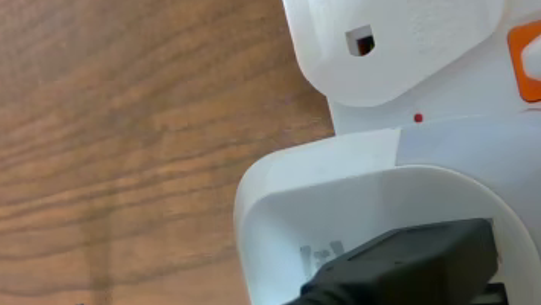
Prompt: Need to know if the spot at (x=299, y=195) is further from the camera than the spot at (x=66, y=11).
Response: No

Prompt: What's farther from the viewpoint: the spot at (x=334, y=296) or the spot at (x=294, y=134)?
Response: The spot at (x=294, y=134)

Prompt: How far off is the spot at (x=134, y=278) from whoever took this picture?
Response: About 20.2 cm

